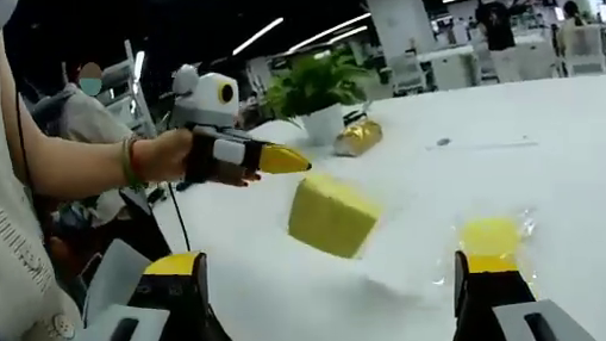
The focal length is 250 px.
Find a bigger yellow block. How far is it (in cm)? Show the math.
Pixel: (332, 214)
Edge pixels: (294, 197), (368, 234)
Span in pixels = sqrt((368 - 294)**2 + (234 - 197)**2) = 83 px
Physical span ~ 8.1 cm
Distance from the camera = focal length * physical span / span in pixels = 250 * 8.1 / 83 = 24.4 cm
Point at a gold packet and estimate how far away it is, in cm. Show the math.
Pixel: (358, 137)
Edge pixels: (334, 153), (379, 125)
Span in pixels = sqrt((379 - 334)**2 + (153 - 125)**2) = 53 px
Physical span ~ 16.0 cm
Distance from the camera = focal length * physical span / span in pixels = 250 * 16.0 / 53 = 75.5 cm
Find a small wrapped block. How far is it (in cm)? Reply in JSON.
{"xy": [489, 234], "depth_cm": 23.3}
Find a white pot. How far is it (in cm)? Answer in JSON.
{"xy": [323, 124], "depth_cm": 87.9}
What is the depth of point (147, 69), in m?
4.14
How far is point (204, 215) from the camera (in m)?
0.68
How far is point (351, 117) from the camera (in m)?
1.10
